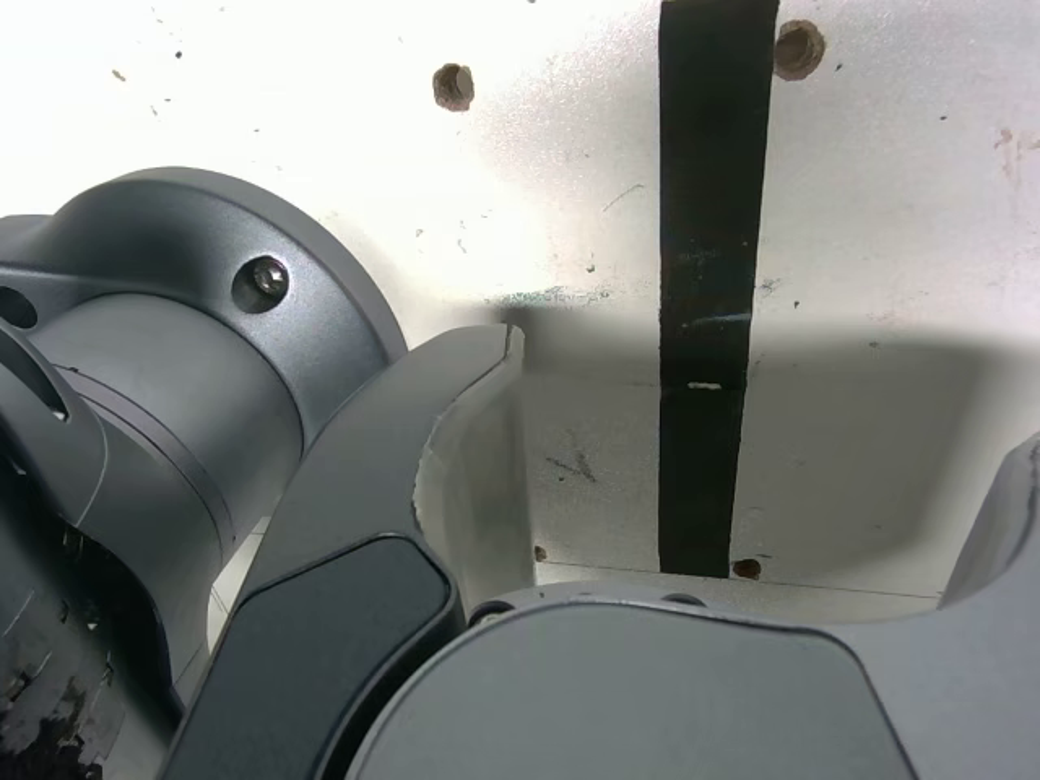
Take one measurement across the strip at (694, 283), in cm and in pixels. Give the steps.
True size ≈ 2.0 cm
Edge pixels: (660, 281), (752, 289)
Size in pixels = √((752 - 660)² + (289 - 281)²) = 92 px
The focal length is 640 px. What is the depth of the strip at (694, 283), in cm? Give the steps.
Depth = focal length × true size / size in pixels = 640 × 2.0 / 92 = 13.9 cm
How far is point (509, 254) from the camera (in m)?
0.144
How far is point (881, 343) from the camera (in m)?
0.138
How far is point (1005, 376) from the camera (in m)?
0.136
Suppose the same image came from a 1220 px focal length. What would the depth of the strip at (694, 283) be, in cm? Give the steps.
Depth = focal length × true size / size in pixels = 1220 × 2.0 / 92 = 26.5 cm
